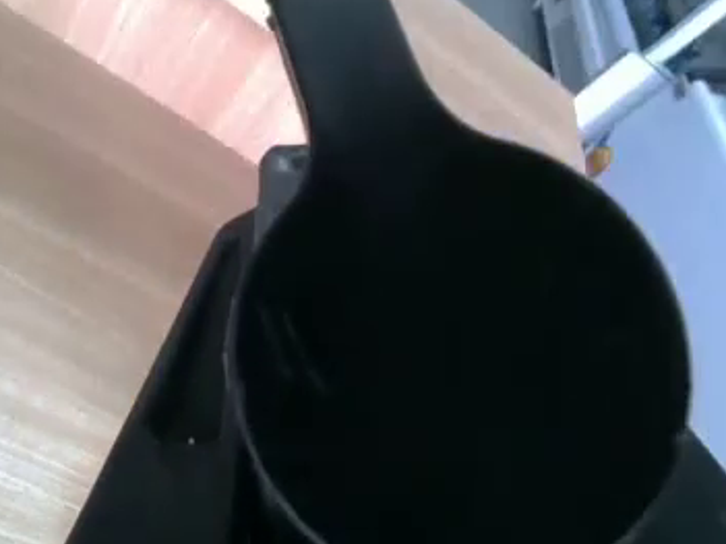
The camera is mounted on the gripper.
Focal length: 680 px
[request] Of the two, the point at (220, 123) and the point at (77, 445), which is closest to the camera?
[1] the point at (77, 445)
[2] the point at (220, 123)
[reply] [1] the point at (77, 445)
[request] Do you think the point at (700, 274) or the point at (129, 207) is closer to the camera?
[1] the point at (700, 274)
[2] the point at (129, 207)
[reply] [2] the point at (129, 207)
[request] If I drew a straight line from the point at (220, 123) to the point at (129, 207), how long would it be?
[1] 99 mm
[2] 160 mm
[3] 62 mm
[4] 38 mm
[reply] [2] 160 mm
